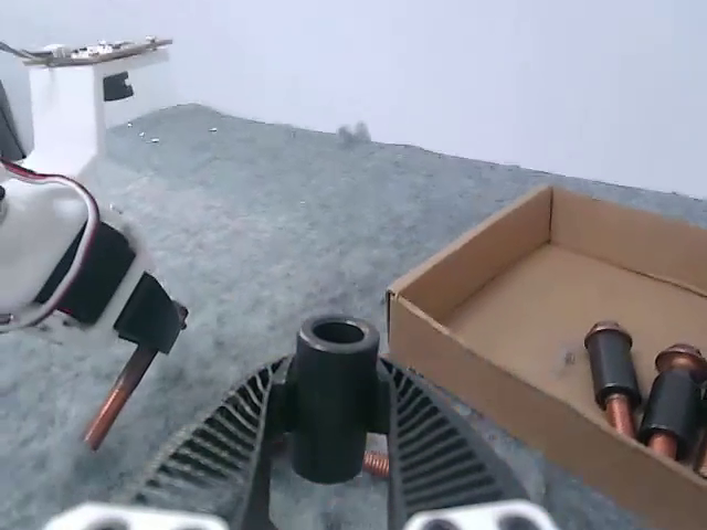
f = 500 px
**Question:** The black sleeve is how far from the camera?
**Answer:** 11 centimetres

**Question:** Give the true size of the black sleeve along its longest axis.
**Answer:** 4 centimetres

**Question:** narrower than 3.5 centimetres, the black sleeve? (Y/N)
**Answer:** Y

